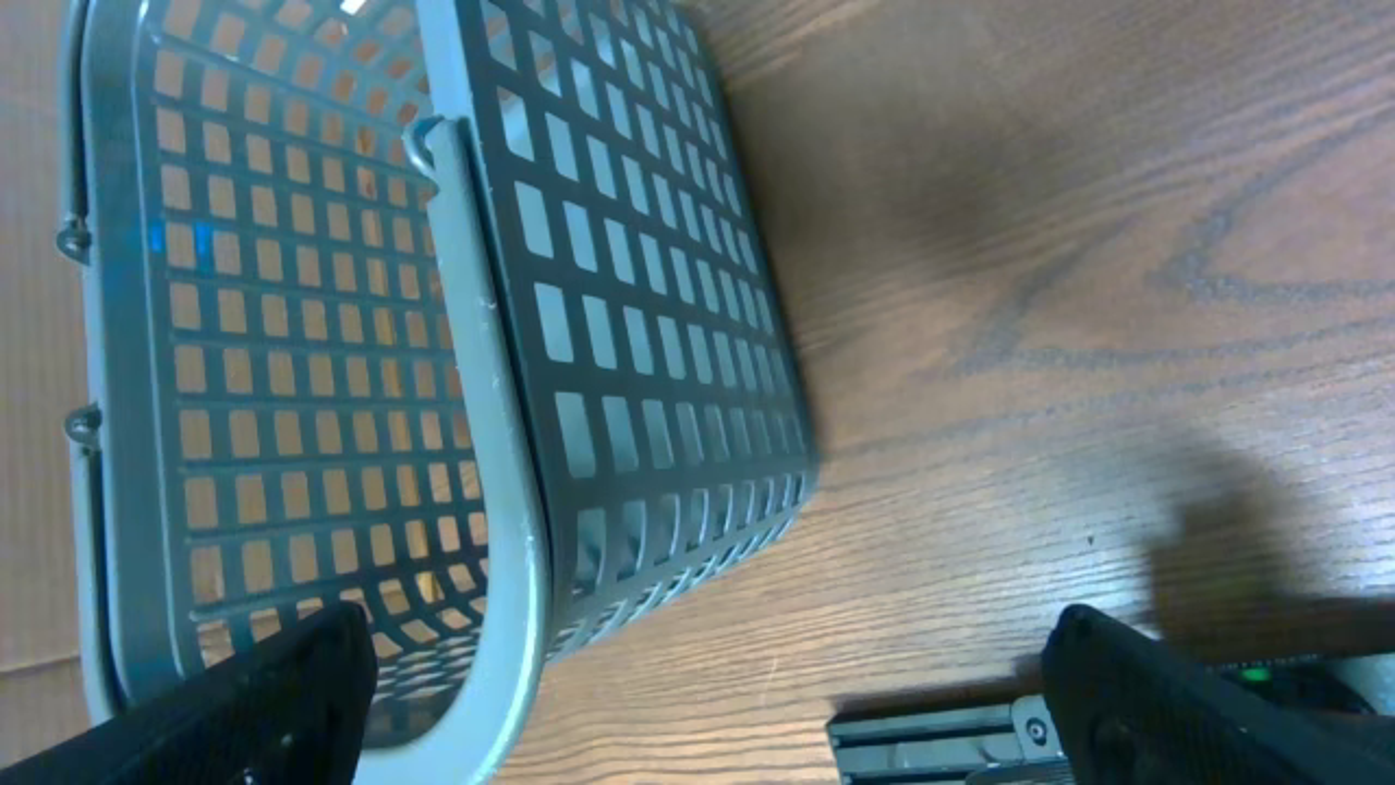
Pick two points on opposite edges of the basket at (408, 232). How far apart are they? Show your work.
Actual size ~ 31.2 cm
Opposite edges: (92, 390), (798, 390)
Size in the image = 798 - 92 = 706 px
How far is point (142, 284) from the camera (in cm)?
29.3
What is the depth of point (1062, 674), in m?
0.090
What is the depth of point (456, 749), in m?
0.166
